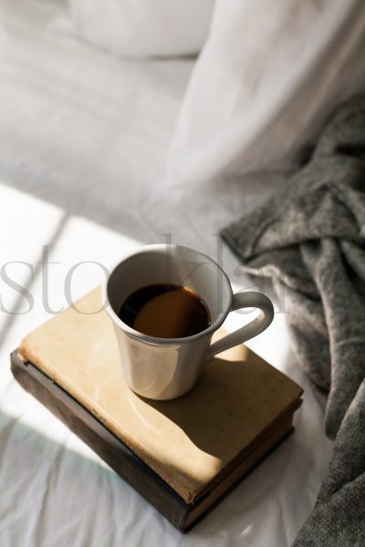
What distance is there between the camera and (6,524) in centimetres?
51

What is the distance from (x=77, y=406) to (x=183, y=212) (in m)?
0.34

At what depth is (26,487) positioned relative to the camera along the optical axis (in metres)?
0.54

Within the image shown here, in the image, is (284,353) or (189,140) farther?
(189,140)

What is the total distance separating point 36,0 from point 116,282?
83cm

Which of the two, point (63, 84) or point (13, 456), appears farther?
point (63, 84)

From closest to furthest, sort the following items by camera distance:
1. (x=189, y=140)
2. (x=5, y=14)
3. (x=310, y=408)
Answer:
(x=310, y=408) < (x=189, y=140) < (x=5, y=14)

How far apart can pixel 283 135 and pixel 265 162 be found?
0.04m

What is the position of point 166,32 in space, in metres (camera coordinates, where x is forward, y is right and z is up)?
(1.00, -0.02, 0.36)

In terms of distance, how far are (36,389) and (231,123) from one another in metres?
0.42

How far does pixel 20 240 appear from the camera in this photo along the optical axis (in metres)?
0.75

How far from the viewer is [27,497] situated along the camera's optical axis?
533 millimetres

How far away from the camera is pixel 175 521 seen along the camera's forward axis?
0.52m

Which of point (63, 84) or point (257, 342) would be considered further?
point (63, 84)

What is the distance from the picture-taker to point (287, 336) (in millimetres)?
681

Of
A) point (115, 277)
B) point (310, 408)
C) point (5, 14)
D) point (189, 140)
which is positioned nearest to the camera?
point (115, 277)

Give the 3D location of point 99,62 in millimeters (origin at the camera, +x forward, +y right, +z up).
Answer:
(1030, -127, 325)

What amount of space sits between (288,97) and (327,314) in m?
0.30

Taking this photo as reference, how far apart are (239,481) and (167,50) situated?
696mm

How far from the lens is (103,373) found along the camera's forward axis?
552 mm

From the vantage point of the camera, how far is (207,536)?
0.53 metres

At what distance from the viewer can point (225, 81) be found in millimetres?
802

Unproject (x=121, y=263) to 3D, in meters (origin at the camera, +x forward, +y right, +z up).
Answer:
(0.51, -0.05, 0.01)
